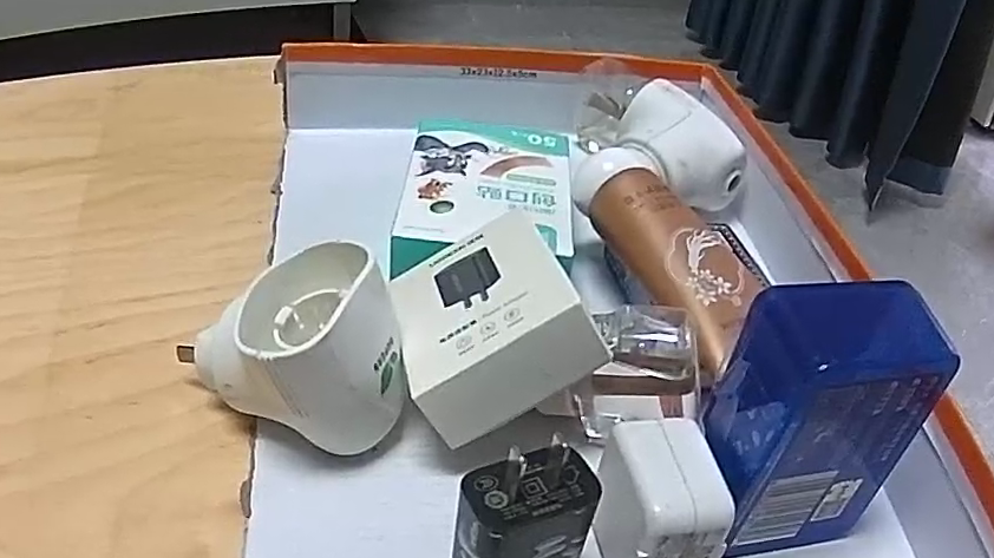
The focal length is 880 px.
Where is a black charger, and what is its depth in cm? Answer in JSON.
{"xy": [522, 530], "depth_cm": 21.7}
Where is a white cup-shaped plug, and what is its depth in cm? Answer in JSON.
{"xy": [315, 353], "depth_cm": 24.4}
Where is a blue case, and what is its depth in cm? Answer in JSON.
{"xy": [829, 412], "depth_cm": 21.0}
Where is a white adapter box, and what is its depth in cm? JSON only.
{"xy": [498, 323], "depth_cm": 26.2}
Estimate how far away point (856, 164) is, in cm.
127.4
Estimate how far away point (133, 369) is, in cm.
31.6
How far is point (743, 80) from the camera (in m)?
1.413
